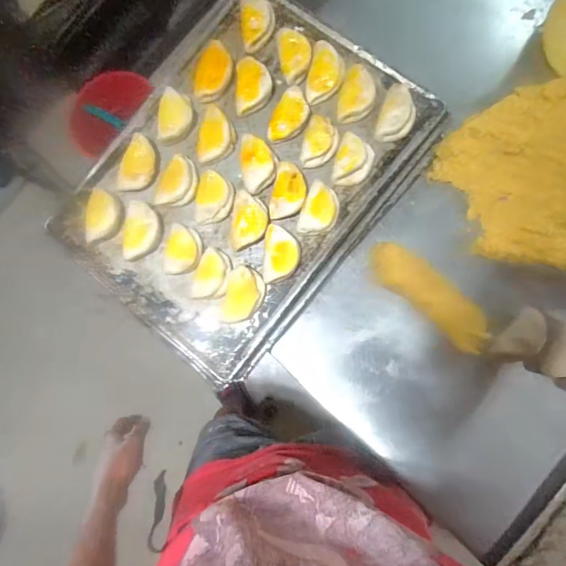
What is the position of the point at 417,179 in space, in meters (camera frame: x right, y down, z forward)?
(0.181, -0.140, 0.552)

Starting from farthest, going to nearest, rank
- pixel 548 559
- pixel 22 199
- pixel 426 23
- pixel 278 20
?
pixel 22 199 → pixel 426 23 → pixel 278 20 → pixel 548 559

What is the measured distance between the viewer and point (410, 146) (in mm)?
523

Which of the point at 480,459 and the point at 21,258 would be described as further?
the point at 21,258

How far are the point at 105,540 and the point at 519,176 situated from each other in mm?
652

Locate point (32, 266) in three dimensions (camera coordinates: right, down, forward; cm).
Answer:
(-108.0, -7.2, 166.0)

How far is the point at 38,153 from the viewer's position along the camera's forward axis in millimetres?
1500

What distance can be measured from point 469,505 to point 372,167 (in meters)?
0.435

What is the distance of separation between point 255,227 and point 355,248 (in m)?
0.144

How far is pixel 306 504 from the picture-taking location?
373mm

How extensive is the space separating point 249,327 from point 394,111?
32.6 cm

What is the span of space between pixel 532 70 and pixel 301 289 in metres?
0.444

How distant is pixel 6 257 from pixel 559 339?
186.8 centimetres

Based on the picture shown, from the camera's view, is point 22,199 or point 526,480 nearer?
point 526,480

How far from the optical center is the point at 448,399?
50.8cm

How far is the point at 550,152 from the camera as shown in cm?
48.5

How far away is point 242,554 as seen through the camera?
0.291 meters

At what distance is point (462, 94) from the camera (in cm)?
63.8

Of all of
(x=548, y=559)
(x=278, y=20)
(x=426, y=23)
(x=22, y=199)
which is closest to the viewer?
(x=548, y=559)

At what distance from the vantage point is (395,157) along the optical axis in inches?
20.63

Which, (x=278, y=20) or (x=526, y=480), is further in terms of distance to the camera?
(x=278, y=20)

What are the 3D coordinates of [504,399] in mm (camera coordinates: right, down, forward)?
(273, 145, 505)

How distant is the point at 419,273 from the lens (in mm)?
511
